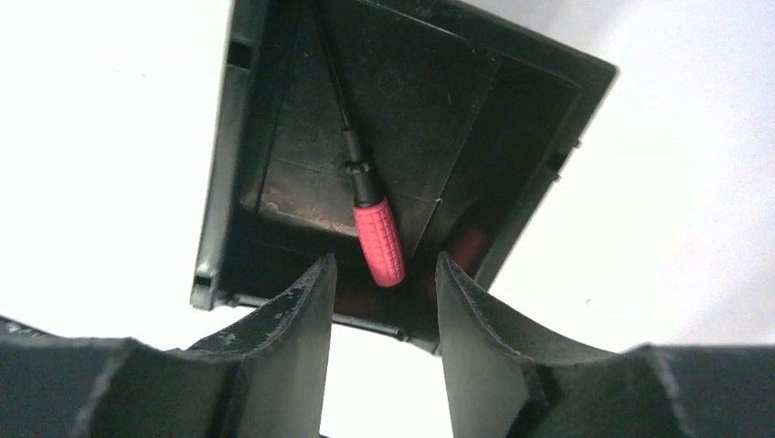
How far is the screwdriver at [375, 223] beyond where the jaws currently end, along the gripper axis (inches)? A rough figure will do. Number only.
2
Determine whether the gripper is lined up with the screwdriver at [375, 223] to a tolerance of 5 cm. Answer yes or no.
Yes
